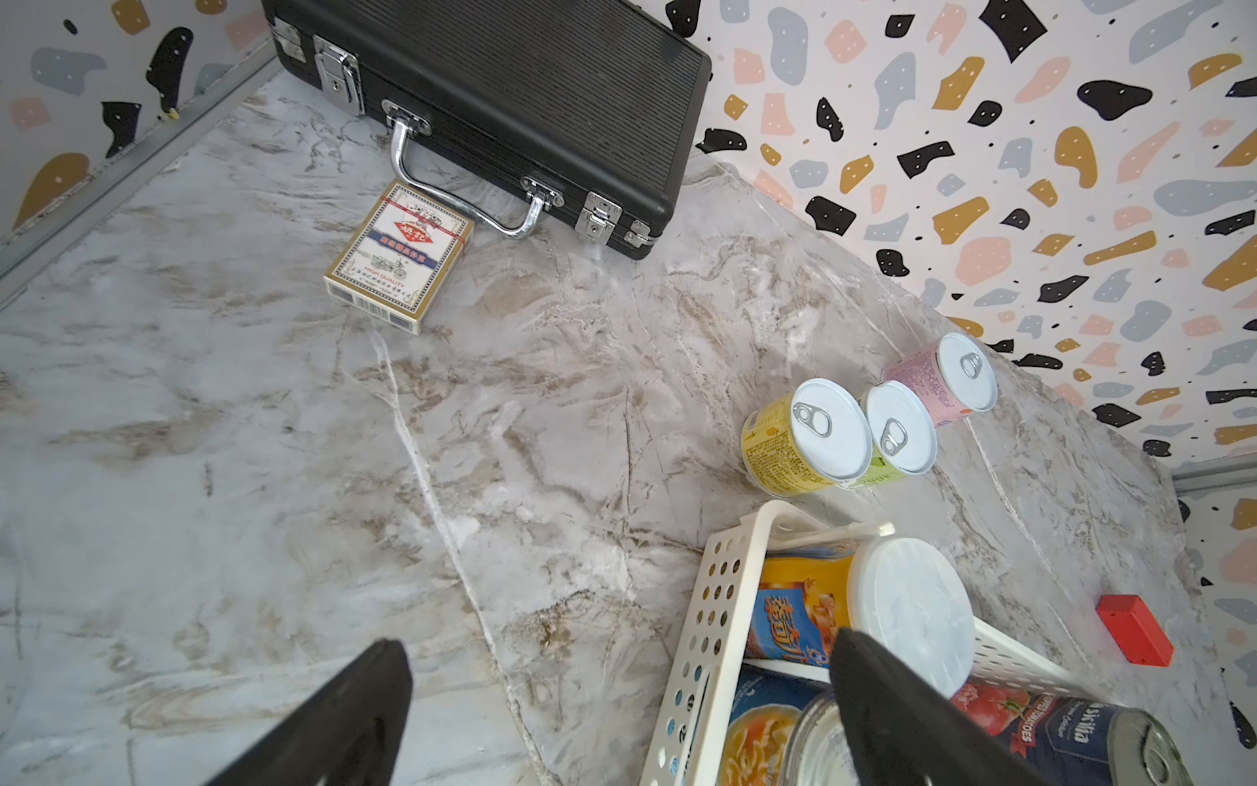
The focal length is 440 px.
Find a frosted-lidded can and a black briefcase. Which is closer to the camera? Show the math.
Frosted-lidded can: pixel (949, 374), depth: about 40.1 cm
Black briefcase: pixel (552, 93), depth: about 32.7 cm
Comparison: 32.7 < 40.1
Closer: black briefcase
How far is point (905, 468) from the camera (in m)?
0.343
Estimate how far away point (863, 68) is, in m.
0.399
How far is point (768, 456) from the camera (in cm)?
33.6
